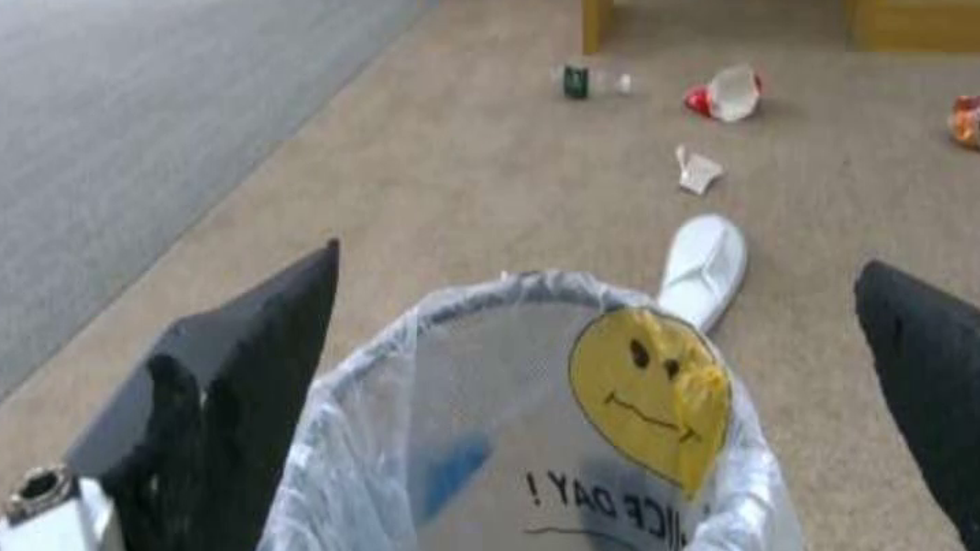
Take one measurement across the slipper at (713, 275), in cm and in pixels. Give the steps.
Real size ~ 10.1 cm
Opposite edges: (669, 253), (739, 288)
Apparent size = sqrt((739 - 669)**2 + (288 - 253)**2) = 78 px
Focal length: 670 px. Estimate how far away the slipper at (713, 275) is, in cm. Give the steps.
Depth = focal length * real size / apparent size = 670 * 10.1 / 78 = 86.8 cm
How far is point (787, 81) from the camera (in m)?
1.42
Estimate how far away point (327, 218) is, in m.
1.12
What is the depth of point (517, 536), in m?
0.49
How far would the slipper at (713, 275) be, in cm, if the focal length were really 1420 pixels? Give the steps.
Depth = focal length * real size / apparent size = 1420 * 10.1 / 78 = 183.9 cm
